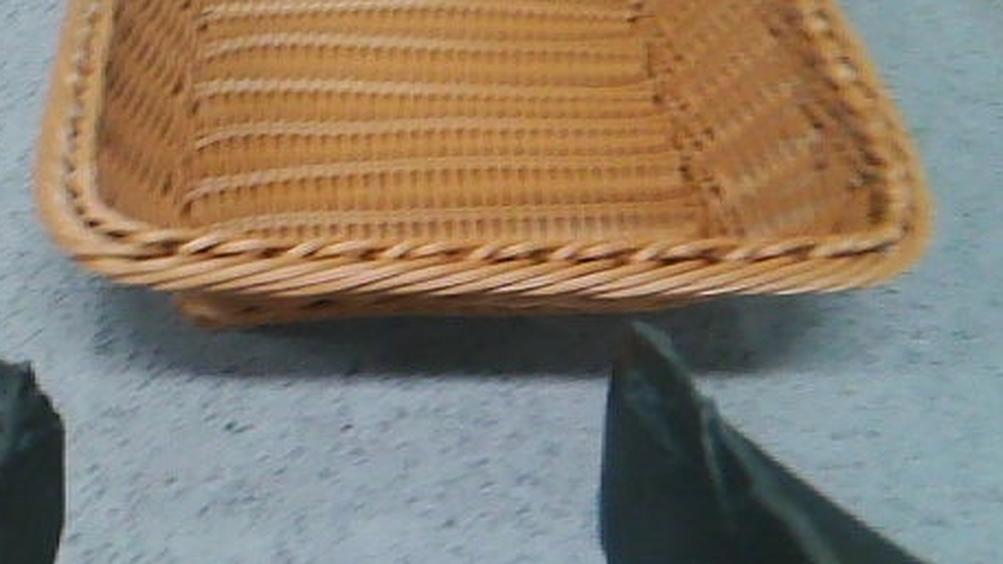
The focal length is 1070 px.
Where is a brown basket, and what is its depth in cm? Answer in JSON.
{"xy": [453, 20], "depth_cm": 41.7}
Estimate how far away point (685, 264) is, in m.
0.274
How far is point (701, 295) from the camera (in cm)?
27.6
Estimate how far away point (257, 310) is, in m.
0.315
